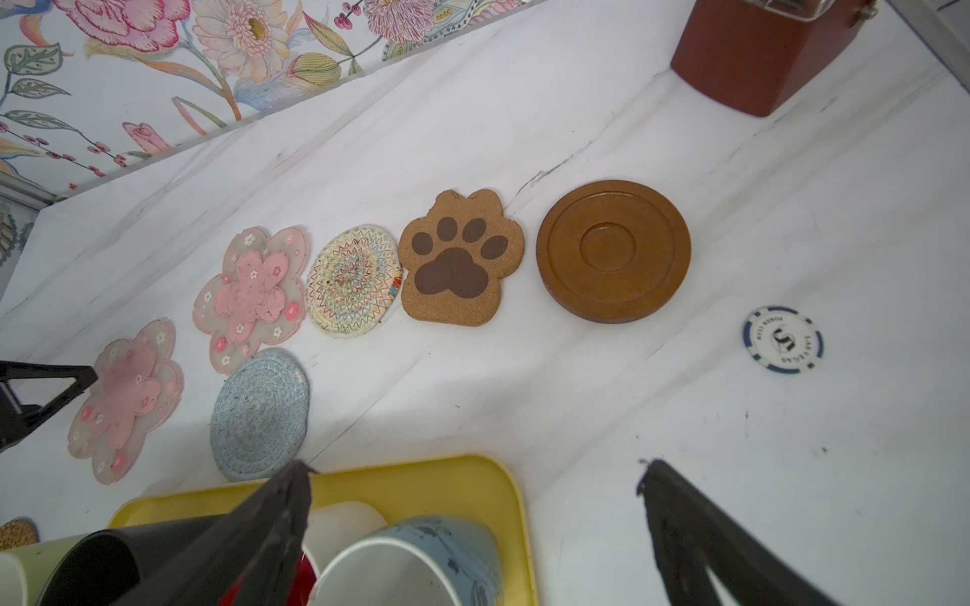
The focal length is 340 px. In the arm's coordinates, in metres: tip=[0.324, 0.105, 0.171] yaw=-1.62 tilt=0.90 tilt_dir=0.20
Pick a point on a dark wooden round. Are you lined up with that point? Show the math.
Dark wooden round: at (613, 251)
Going straight down, the gripper lands at: (537, 454)
Offset right in the picture ≈ 0.070 m
Offset up in the picture ≈ 0.132 m
Picture right, in the arm's axes = (cos(yaw), sin(yaw)) = (cos(-1.62), sin(-1.62)) = (-0.049, -0.999)
Picture up, in the arm's axes = (-sin(yaw), cos(yaw)) = (0.999, -0.049)
Move = offset right × picture right + offset up × picture up = 0.070 × (-0.049, -0.999) + 0.132 × (0.999, -0.049) = (0.128, -0.076) m
Target = tip + move = (0.324, 0.105) + (0.128, -0.076) = (0.452, 0.029) m
Length of the move = √(0.128² + (-0.076)²) = 0.149 m
Lined up (within 0.02 m)? 0.149 ≥ 0.02, so no
